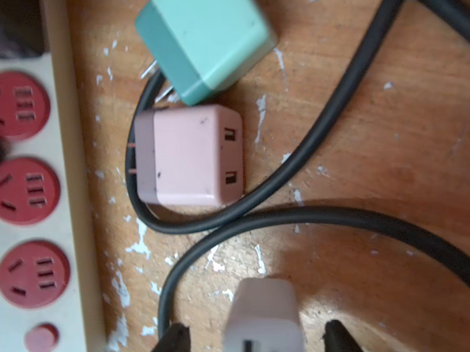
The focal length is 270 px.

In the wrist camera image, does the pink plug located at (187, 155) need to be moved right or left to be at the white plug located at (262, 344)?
Right
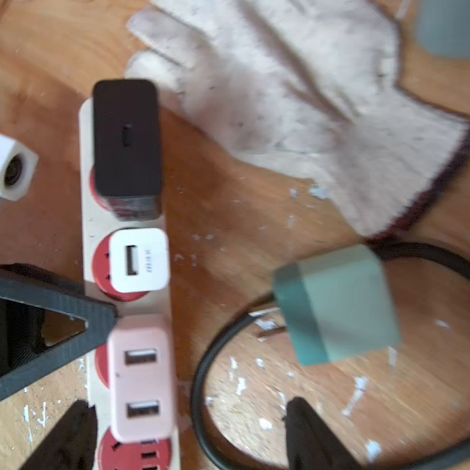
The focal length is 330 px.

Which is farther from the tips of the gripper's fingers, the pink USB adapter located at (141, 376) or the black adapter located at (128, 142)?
The black adapter
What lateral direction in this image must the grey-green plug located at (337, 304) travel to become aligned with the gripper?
Left
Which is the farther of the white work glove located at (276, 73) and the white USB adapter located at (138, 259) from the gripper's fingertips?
The white work glove
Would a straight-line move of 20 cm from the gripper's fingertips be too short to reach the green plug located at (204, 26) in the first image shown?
No
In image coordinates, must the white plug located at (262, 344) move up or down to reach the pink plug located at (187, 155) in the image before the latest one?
Up
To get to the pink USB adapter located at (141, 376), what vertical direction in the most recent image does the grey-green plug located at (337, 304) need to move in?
Down
